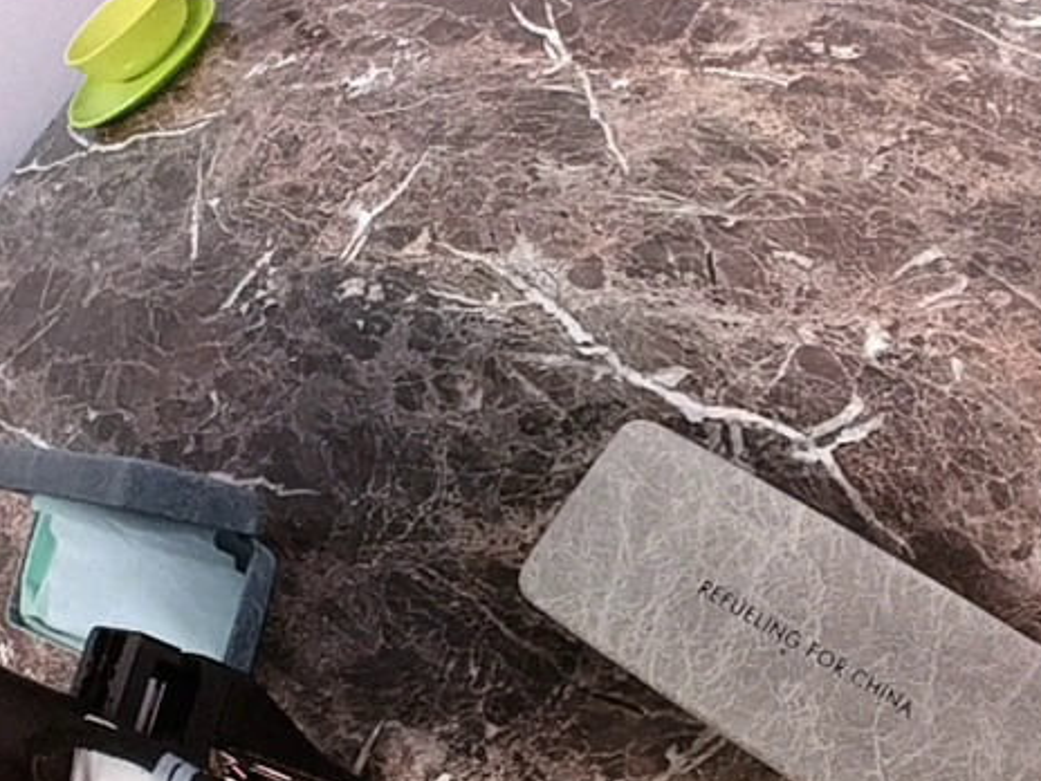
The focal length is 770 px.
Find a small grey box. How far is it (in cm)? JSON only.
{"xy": [885, 694], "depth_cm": 18.6}
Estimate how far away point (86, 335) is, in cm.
38.0
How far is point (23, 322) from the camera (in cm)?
41.0
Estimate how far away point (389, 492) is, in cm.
28.5
